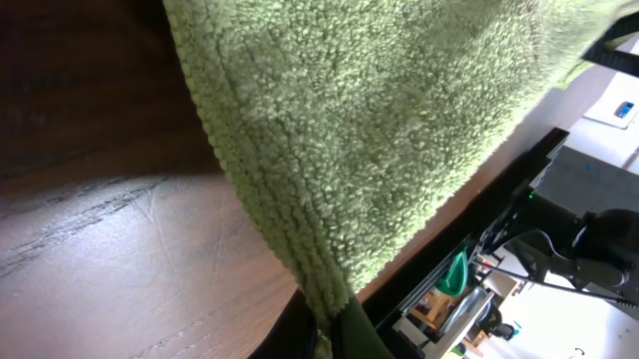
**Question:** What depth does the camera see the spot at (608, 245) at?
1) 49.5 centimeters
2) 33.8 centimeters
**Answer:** 2)

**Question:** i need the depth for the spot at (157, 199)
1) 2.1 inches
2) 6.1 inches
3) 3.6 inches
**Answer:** 3)

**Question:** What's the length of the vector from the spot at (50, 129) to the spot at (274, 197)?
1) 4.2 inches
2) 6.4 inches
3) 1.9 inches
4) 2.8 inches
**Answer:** 3)

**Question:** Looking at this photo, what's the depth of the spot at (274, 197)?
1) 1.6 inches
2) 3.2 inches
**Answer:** 2)

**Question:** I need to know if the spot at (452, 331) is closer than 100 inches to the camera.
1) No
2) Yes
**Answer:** 2)

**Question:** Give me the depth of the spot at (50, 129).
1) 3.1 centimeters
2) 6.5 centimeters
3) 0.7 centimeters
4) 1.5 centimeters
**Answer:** 2)

